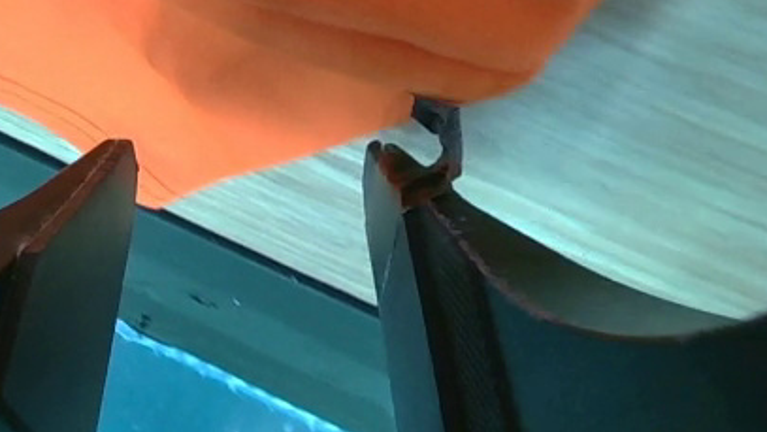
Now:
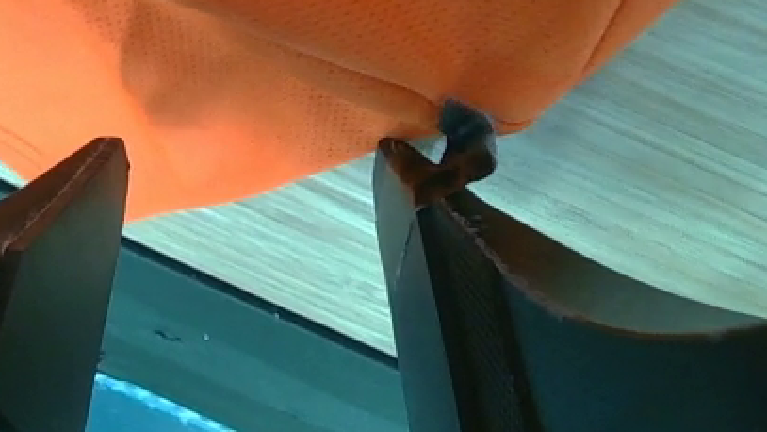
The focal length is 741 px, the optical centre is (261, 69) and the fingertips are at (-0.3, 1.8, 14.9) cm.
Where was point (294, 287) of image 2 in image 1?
[305, 250]
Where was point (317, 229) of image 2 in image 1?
[313, 190]
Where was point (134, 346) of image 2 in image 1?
[175, 311]
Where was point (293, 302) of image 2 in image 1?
[306, 265]
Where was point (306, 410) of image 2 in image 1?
[338, 377]
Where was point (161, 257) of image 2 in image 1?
[184, 222]
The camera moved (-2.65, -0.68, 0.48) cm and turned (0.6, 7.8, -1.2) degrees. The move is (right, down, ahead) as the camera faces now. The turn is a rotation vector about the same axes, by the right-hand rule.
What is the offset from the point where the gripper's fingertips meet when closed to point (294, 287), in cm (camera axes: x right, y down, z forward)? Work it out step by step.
In image 1: (305, 250)
Lens distortion: small
Corrected for the turn = (305, 250) rotated by (-0.6, -7.8, 1.2) degrees = (200, 258)
Parallax in x = 200 − 294 = -94 px
Pixels from centre = 200 − 261 = -61 px
Depth = (focal length × move right − pixels from centre × move ahead) / parallax = (741 × (-2.65) − (-61) × 0.48) / (-94) = (-1963.65 − (-29.28)) / (-94) = -1934.37 / (-94) = 20.6 cm
Right of the camera = (x − centre x) × depth / focal length = (294 − 261) × 20.6 / 741 = 0.9 cm
Down from the camera = (y − centre y) × depth / focal length = (287 − 69) × 20.6 / 741 = 6.1 cm
Offset = (right, down, depth) − fingertips = (0.9, 6.1, 20.6) − (-0.3, 1.8, 14.9) = (1.2, 4.3, 5.7) cm
Between the fingers? no
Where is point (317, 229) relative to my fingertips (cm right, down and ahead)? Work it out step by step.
In image 1: (313, 190)
Lens distortion: small
Corrected for the turn = (313, 190) rotated by (-0.6, -7.8, 1.2) degrees = (209, 198)
Parallax in x = 209 − 317 = -108 px
Pixels from centre = 209 − 261 = -52 px
Depth = (focal length × move right − pixels from centre × move ahead) / parallax = (741 × (-2.65) − (-52) × 0.48) / (-108) = (-1963.65 − (-24.96)) / (-108) = -1938.69 / (-108) = 18.0 cm
Right of the camera = (x − centre x) × depth / focal length = (317 − 261) × 18.0 / 741 = 1.4 cm
Down from the camera = (y − centre y) × depth / focal length = (229 − 69) × 18.0 / 741 = 3.9 cm
Offset = (right, down, depth) − fingertips = (1.4, 3.9, 18.0) − (-0.3, 1.8, 14.9) = (1.7, 2.1, 3.1) cm
Between the fingers? no
